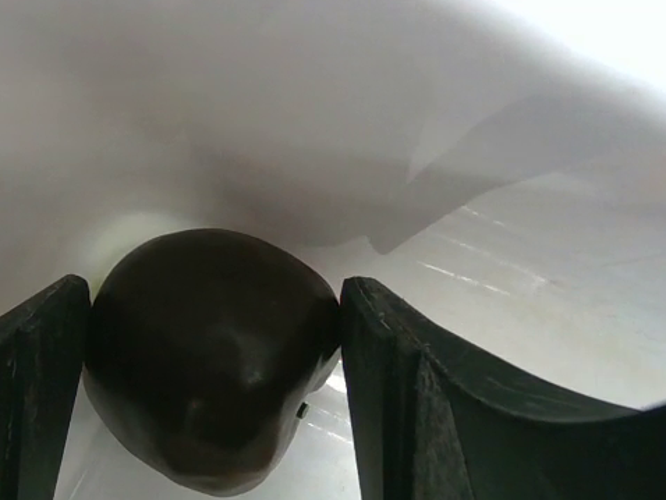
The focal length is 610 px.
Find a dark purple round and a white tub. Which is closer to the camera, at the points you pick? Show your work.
Dark purple round: pixel (212, 327), depth ≈ 13.0 cm
White tub: pixel (7, 74), depth ≈ 18.5 cm
Comparison: 13.0 < 18.5
Closer: dark purple round
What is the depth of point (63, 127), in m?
0.184
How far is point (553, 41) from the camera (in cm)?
20.9
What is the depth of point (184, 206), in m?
0.184
